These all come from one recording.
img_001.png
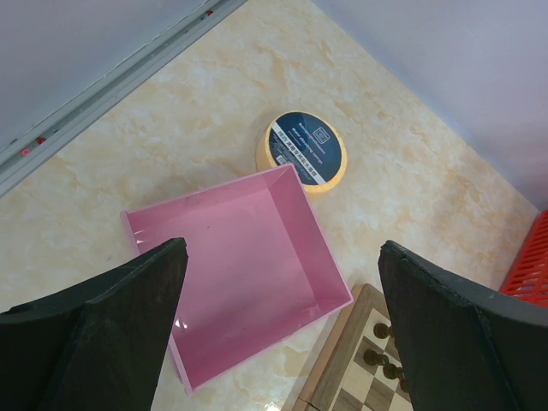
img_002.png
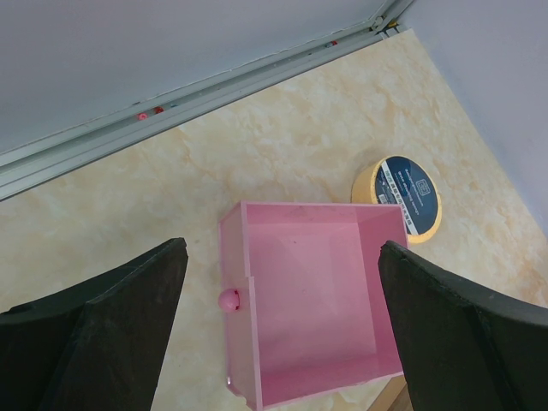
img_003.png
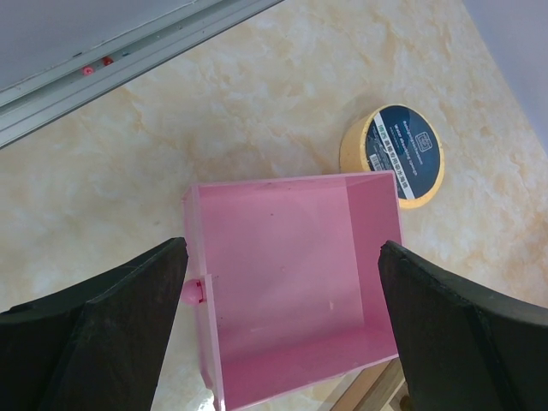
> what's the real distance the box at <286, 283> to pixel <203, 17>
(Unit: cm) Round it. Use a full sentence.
Taking depth into account, the box at <286, 283> and pixel <203, 17> are 27 cm apart.
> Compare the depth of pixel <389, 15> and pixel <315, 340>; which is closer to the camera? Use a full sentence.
In the comparison between pixel <389, 15> and pixel <315, 340>, the closer to the camera is pixel <315, 340>.
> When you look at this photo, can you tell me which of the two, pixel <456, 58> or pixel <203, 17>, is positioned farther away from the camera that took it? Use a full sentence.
In terms of distance to the camera, between pixel <456, 58> and pixel <203, 17> the larger belongs to pixel <456, 58>.
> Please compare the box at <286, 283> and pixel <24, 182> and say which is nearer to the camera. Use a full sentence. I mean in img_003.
Looking at the box at <286, 283> and pixel <24, 182>, the camera sits closer to pixel <24, 182>.
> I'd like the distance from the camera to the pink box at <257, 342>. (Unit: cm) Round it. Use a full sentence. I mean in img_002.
In camera coordinates, the pink box at <257, 342> has a depth of 23 cm.
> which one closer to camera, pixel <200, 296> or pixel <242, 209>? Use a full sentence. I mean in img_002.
When pixel <200, 296> and pixel <242, 209> are compared by distance to the camera, the closer is pixel <242, 209>.
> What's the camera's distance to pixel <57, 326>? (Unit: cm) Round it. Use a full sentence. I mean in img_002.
As far as I can tell, pixel <57, 326> is 7 cm from the camera.
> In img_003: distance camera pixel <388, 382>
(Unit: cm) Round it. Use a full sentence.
The camera sees pixel <388, 382> at a depth of 31 cm.
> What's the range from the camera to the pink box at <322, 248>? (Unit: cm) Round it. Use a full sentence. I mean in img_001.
The distance from the camera to the pink box at <322, 248> is 33 cm.
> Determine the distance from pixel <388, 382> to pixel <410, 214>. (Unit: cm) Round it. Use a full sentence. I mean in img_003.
Between pixel <388, 382> and pixel <410, 214>, the distance is 18 cm.
